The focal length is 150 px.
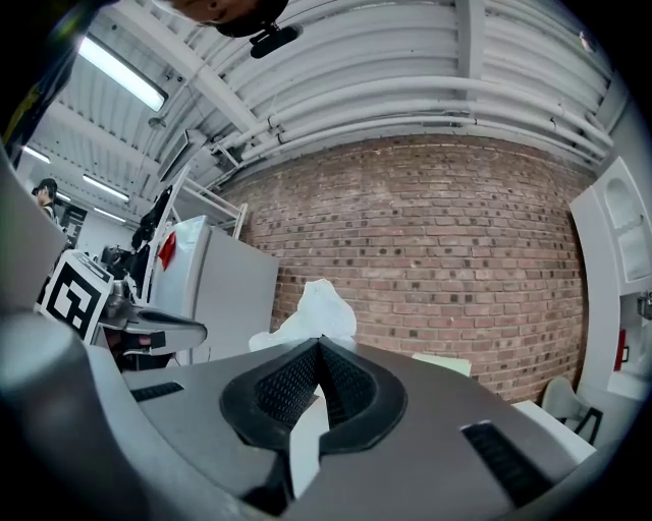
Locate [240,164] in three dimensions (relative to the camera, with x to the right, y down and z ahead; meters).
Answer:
(-0.805, -0.924, 1.185)

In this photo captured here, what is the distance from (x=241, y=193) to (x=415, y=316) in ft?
5.672

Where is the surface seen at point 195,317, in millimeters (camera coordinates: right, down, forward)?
(-455, 191, 418)

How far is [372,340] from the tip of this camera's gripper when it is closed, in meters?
0.693

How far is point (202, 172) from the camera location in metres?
1.304

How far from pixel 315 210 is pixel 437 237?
72.8cm

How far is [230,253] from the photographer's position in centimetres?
57.3

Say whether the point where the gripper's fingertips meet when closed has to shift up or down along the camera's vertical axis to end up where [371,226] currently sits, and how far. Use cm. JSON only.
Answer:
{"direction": "up", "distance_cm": 25.2}

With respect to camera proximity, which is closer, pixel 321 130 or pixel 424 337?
pixel 424 337

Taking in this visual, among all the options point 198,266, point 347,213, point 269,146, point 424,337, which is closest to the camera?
point 198,266

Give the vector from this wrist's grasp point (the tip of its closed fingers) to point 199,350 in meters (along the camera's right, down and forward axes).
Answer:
(-0.455, 0.265, 0.308)

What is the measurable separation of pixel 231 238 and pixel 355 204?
683mm

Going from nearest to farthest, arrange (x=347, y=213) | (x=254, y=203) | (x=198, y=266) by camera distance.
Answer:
(x=198, y=266) < (x=347, y=213) < (x=254, y=203)

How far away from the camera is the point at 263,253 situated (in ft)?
2.520

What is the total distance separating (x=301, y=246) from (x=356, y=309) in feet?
1.622

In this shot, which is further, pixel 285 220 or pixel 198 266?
pixel 285 220

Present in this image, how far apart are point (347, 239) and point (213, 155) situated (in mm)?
1549

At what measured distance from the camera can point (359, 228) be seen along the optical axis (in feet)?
2.722

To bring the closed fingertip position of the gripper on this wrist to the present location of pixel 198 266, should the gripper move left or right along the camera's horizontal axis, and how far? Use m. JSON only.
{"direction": "left", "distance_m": 0.433}

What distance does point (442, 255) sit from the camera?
0.643 meters

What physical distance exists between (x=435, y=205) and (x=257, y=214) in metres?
1.255

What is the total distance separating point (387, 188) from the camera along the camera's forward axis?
0.819 m

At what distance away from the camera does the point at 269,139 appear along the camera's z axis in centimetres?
98.4

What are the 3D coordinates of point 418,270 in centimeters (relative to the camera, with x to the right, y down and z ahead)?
(43.7, 3.5, 67.4)

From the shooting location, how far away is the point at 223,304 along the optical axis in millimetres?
539

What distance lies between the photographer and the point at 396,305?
0.676 metres

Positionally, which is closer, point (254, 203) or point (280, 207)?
point (280, 207)
